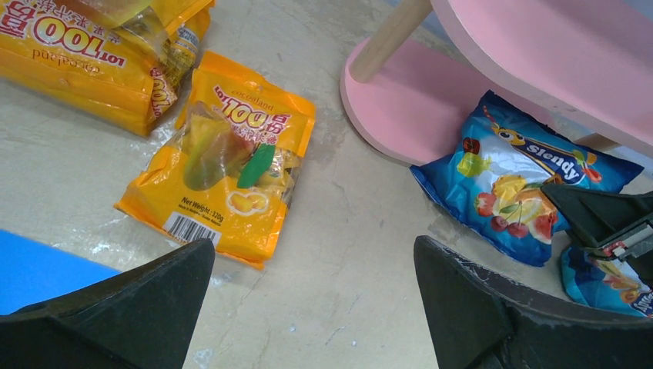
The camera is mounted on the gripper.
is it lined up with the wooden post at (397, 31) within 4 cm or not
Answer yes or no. no
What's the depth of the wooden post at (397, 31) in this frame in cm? 32.4 cm
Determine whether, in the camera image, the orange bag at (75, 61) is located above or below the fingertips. above
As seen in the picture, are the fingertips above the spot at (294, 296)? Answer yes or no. yes
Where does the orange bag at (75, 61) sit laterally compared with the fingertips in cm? left: 19.9 cm
